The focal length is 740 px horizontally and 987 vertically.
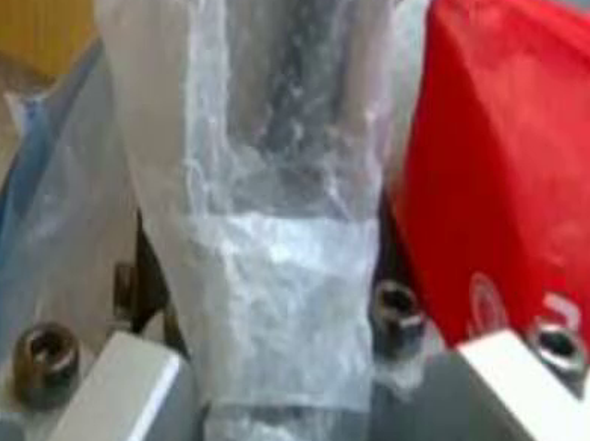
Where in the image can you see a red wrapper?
(581,171)

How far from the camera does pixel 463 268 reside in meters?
0.145

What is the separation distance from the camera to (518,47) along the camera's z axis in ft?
0.452

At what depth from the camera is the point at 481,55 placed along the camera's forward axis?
0.140 meters

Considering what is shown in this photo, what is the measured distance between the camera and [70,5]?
16.56 inches
